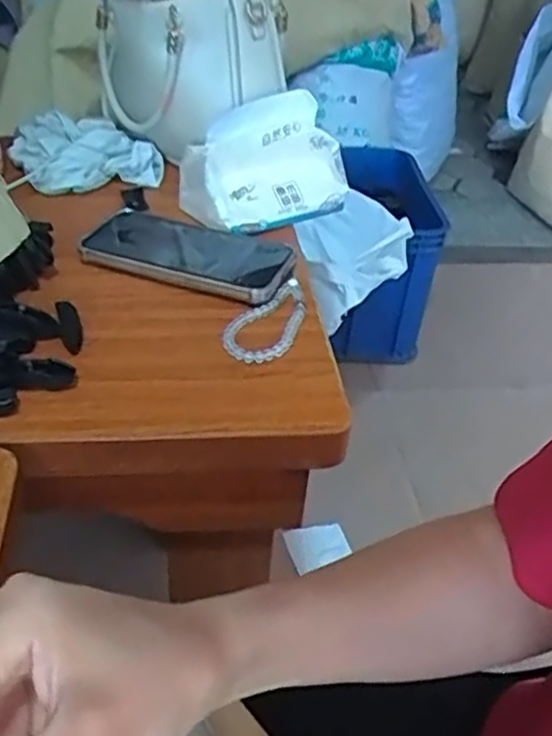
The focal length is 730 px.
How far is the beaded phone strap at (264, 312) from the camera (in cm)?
53.9
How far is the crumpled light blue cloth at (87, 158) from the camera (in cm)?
73.8
